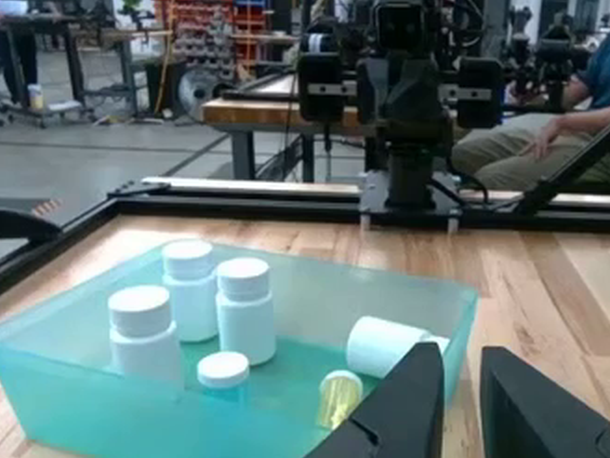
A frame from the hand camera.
From the lens, the surface at <393, 308> is about 44.8 centimetres away.
Between the surface at <367, 345> and the surface at <493, 149>, the distance is 125.7 centimetres.
Looking through the camera, the surface at <62, 421> is about 37.2 centimetres away.
